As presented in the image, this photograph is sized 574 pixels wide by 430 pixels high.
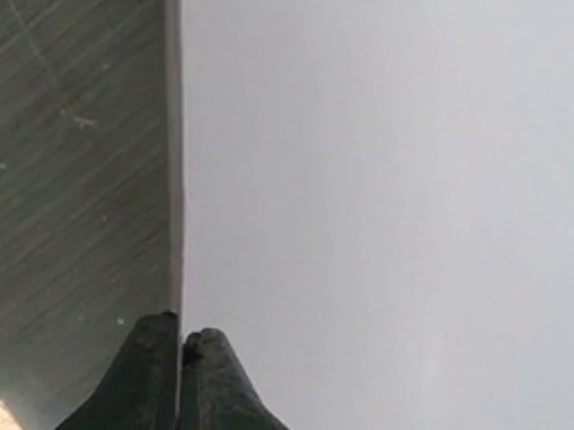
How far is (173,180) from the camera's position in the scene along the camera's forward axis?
28.9cm

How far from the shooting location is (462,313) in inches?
11.46

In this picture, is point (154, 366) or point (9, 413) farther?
point (9, 413)

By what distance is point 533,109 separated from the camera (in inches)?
11.29

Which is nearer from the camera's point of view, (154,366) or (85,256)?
(154,366)

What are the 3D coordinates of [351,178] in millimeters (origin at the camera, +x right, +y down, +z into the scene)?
(18, -11, 286)

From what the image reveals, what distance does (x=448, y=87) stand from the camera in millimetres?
285

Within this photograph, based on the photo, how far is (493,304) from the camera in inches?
11.47

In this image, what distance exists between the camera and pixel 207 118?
11.07 inches

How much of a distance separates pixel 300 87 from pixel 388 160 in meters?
0.034

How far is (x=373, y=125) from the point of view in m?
0.284

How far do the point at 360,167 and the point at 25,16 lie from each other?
0.361ft

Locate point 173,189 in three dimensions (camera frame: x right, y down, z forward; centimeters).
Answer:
(-3.5, -0.8, 28.9)

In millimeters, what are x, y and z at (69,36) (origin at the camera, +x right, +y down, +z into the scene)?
(-66, -54, 286)

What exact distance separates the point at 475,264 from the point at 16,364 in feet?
0.475

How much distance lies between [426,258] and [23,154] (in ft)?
0.414

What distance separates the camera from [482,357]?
0.959 feet

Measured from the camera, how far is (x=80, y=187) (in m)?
0.291

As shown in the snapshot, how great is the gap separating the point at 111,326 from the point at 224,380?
0.609ft

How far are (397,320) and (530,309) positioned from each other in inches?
1.56
